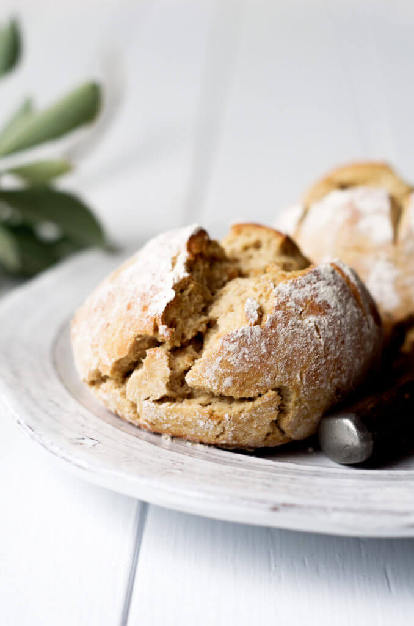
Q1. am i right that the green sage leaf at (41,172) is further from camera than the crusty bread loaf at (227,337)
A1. yep

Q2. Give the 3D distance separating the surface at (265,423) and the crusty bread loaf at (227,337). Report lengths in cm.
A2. It's about 3.1 centimeters.

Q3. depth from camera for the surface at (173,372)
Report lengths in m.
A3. I'd say 0.332 meters.

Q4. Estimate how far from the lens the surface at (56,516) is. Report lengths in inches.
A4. I'd say 12.9 inches.

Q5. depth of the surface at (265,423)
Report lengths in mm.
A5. Somewhere near 329 millimeters.

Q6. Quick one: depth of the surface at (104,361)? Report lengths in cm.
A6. Close to 33.9 centimeters.

